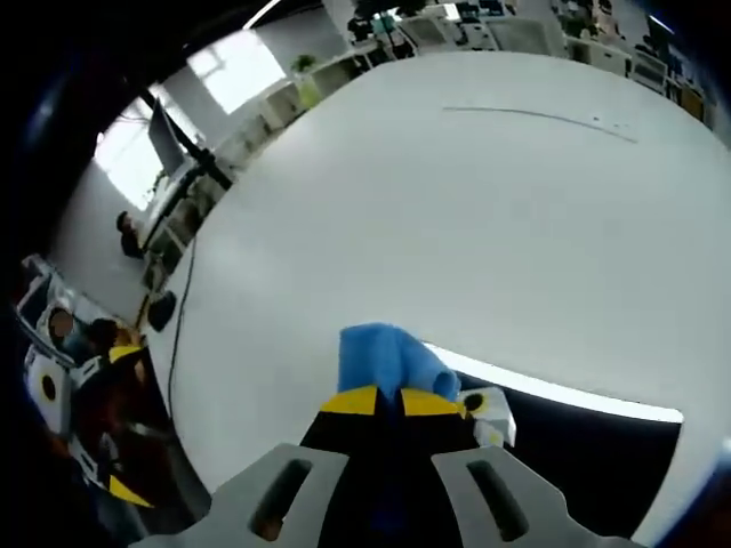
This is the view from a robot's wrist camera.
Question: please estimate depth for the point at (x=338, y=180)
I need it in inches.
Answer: 10.7 in

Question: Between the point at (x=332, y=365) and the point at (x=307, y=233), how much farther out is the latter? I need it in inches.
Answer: 3.3 in

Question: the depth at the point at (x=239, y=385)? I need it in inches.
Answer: 7.0 in

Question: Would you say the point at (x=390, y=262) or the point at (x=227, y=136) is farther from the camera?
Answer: the point at (x=227, y=136)

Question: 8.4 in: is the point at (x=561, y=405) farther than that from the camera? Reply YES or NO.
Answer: NO

